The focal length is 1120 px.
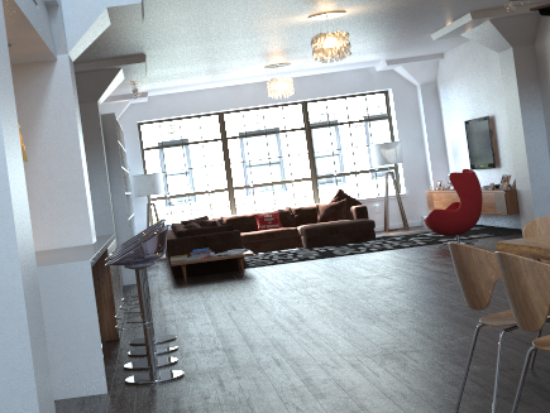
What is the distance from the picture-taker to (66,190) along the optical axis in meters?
9.67

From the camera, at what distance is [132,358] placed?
8547 millimetres

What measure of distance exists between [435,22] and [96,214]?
16.9 feet

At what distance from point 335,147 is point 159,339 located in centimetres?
1212

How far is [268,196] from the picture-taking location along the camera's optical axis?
827 inches

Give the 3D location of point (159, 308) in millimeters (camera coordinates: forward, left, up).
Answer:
(11887, 1225, -1090)

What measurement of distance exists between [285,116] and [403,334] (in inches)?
516

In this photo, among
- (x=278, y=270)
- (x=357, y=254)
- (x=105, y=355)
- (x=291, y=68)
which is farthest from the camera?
(x=291, y=68)

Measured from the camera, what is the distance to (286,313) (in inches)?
401

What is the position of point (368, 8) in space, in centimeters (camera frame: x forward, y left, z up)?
(1283, -105, 225)

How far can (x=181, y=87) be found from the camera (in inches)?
769

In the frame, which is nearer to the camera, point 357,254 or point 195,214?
point 357,254

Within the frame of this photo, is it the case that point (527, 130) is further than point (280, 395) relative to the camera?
Yes

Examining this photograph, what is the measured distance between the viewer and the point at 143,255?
7.28 meters

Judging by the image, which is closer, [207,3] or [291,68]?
[207,3]

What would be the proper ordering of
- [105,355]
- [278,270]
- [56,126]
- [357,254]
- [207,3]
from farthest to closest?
[357,254]
[278,270]
[207,3]
[56,126]
[105,355]

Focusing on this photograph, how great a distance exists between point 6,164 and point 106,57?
9.55 meters

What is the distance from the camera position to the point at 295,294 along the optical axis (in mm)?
11666

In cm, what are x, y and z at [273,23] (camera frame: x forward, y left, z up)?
(1295, 2, 211)

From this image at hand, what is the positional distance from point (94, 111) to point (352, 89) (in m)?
7.11

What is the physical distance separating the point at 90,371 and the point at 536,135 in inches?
385

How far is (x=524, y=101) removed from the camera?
1545 centimetres

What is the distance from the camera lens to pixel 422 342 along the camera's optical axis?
771cm
